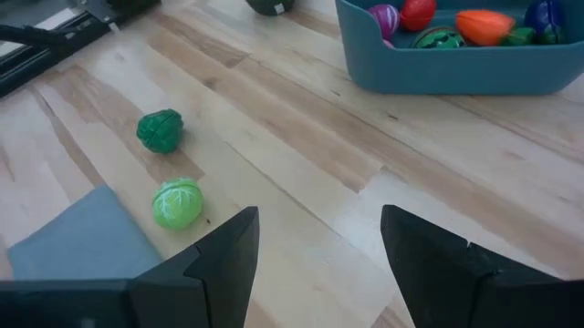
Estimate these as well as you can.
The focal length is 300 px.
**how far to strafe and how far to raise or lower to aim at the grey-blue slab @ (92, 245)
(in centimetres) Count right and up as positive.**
[-21.3, -12.4]

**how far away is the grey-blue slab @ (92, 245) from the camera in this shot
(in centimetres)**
29.6

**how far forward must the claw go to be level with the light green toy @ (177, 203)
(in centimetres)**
15.1

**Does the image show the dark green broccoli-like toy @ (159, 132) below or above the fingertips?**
above

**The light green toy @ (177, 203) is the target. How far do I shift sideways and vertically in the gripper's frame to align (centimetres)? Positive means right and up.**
[-11.9, -7.5]

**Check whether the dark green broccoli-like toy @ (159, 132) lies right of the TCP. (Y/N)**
N

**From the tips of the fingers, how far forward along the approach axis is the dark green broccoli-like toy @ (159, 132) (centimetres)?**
23.1

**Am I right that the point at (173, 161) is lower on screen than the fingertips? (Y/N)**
N

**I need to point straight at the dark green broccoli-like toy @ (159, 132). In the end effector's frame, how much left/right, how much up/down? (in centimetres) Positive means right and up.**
[-16.3, -2.7]

